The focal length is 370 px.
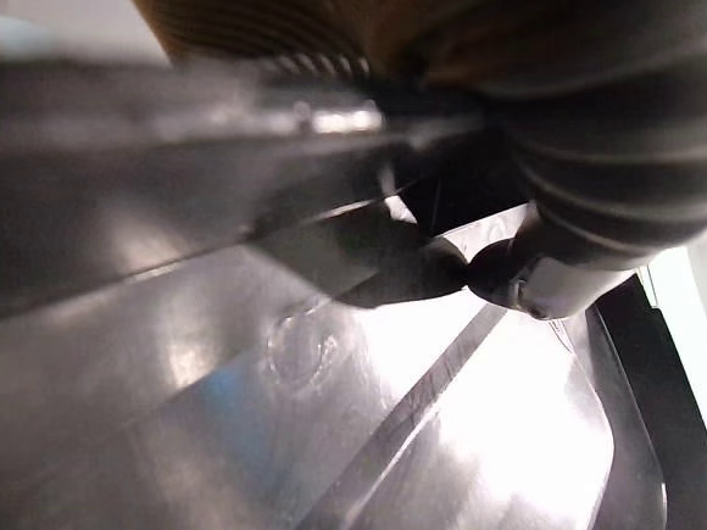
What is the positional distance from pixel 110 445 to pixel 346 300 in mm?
56

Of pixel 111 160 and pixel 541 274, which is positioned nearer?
pixel 111 160

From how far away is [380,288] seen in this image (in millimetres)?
87

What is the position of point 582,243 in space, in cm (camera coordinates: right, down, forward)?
(3.7, -0.4, 5.9)

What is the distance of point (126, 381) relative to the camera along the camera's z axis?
0.08 m

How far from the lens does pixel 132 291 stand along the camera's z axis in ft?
0.27

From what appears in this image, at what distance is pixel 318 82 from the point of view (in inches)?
1.76

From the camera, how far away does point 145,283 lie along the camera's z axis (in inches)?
3.23

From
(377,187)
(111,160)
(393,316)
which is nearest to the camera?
(111,160)

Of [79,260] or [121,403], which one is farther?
[121,403]

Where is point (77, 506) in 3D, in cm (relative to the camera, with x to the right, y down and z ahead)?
(-5.3, 4.7, 7.0)

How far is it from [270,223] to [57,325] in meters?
0.05

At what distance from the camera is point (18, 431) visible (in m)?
0.07

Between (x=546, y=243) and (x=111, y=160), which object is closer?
(x=111, y=160)

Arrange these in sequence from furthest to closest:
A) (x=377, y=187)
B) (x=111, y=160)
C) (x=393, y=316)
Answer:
(x=393, y=316) > (x=377, y=187) > (x=111, y=160)

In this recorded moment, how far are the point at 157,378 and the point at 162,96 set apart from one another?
65 millimetres

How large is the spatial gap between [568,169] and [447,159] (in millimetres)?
19

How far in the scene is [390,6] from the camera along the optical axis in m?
0.05

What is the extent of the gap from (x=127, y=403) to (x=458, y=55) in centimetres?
8.7

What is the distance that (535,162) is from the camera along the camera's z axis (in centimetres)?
5.1

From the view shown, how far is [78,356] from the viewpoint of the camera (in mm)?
74

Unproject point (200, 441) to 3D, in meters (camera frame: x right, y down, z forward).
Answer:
(-0.034, 0.039, 0.081)
